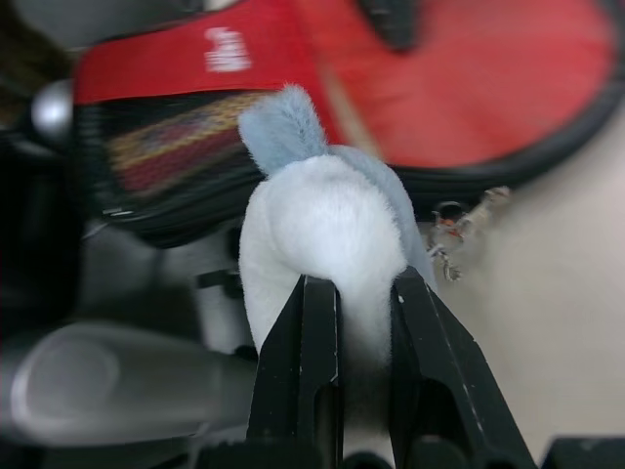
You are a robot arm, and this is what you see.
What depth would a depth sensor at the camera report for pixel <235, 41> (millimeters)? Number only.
194

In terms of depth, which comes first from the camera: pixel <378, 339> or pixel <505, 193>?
pixel <378, 339>

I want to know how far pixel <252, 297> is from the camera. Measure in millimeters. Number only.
115

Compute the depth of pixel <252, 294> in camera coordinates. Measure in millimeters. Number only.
114

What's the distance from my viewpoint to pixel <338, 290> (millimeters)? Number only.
76

